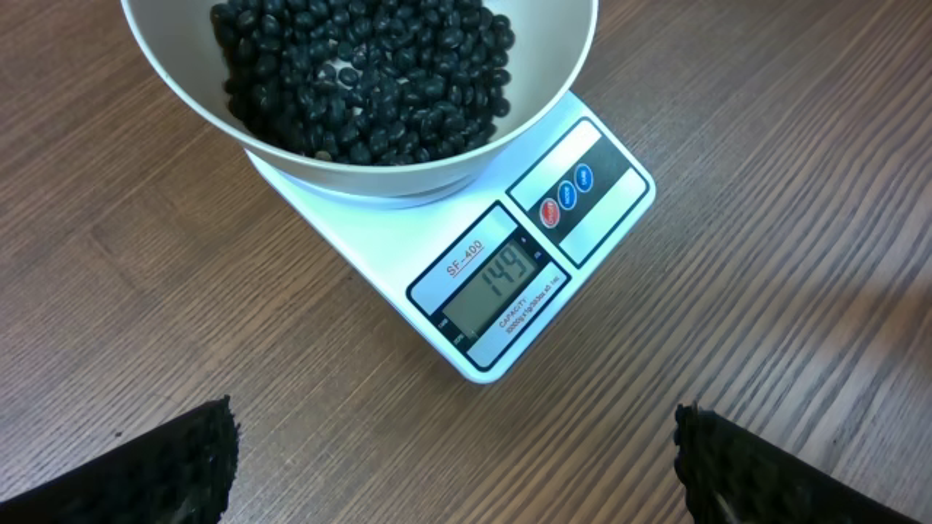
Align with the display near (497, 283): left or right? right
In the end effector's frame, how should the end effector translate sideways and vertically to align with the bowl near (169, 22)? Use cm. left: 10.7 cm and up: 7.6 cm
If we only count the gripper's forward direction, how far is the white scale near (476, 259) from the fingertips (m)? 0.141 m
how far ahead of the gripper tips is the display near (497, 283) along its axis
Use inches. 5.4 in
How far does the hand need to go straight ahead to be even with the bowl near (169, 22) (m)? 0.118 m
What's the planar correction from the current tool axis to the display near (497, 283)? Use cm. right: 1.5 cm and down: 4.0 cm
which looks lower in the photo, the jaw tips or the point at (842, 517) the point at (842, 517)
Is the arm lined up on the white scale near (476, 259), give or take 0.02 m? no
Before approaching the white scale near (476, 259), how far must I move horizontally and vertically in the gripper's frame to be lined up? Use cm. right: 0.5 cm and down: 3.0 cm
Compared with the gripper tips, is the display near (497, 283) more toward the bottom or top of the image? top
